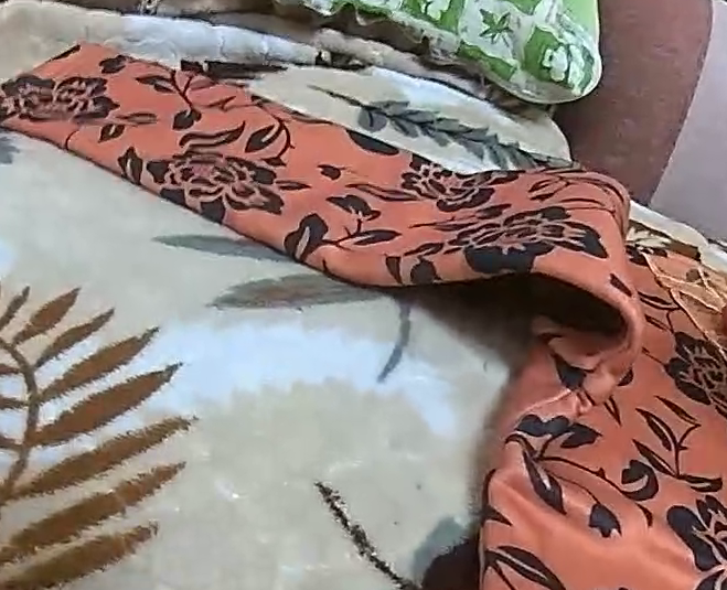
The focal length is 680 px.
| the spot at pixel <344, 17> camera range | 46.0 cm |
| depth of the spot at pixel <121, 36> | 43.0 cm |
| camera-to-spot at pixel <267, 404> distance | 21.5 cm |
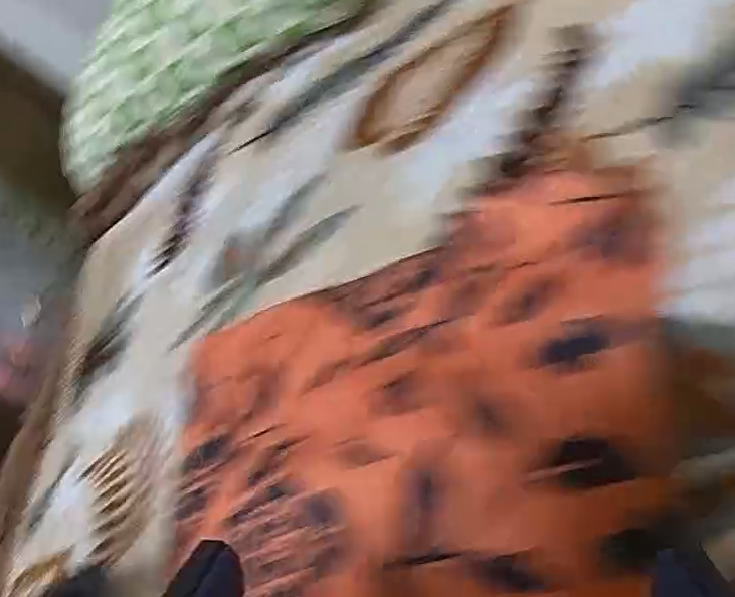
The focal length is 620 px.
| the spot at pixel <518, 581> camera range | 16.1 cm |
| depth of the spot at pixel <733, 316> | 20.3 cm |
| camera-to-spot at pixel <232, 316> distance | 44.0 cm |
